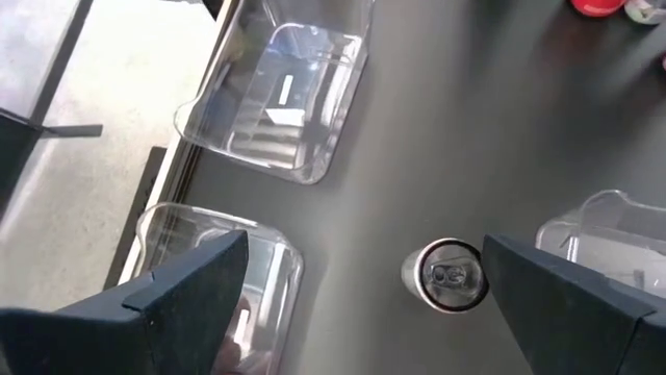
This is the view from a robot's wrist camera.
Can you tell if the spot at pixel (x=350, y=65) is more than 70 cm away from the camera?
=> no
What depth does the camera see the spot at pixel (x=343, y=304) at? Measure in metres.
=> Around 0.410 m.
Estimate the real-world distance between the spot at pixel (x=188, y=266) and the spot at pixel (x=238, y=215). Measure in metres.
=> 0.386 m
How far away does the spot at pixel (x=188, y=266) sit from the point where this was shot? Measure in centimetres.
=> Roughly 7.7 cm.
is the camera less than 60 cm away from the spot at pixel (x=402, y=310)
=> yes
